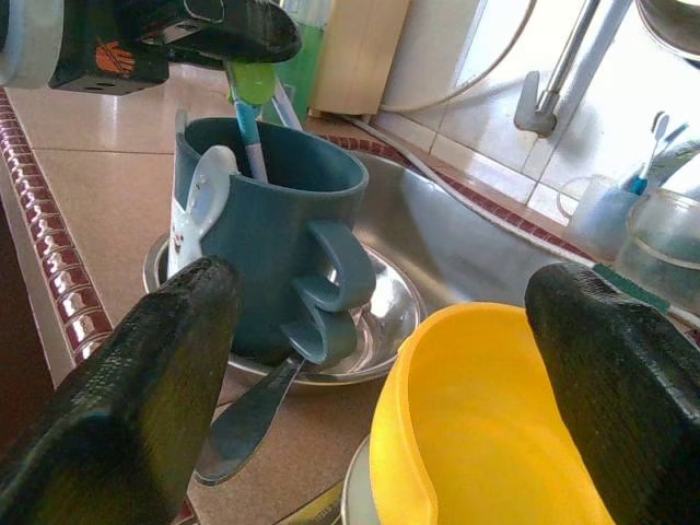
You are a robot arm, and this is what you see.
Between the surface at (386, 160) and the spoon at (251, 411), which is further from where the shot was taken? Answer "unknown" if you can't see it.
surface at (386, 160)
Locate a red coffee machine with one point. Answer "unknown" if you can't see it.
unknown
